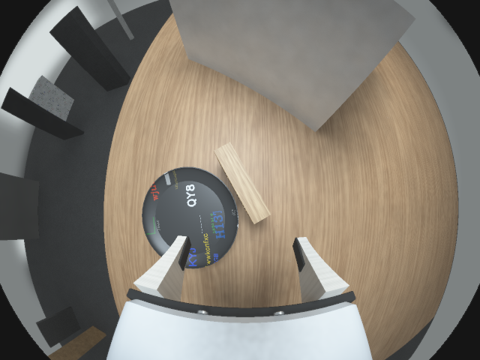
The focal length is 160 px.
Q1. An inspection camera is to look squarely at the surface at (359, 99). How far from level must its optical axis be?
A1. 90 degrees

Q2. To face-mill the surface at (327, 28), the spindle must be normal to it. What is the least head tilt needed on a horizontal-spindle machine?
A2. 0 degrees

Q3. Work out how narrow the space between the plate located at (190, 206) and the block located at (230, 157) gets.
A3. 0.5 cm

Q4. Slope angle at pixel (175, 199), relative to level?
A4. 0 degrees

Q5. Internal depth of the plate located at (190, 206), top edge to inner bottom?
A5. 1.1 cm

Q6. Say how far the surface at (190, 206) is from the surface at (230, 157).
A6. 9.6 cm

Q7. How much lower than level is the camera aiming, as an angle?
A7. 81 degrees

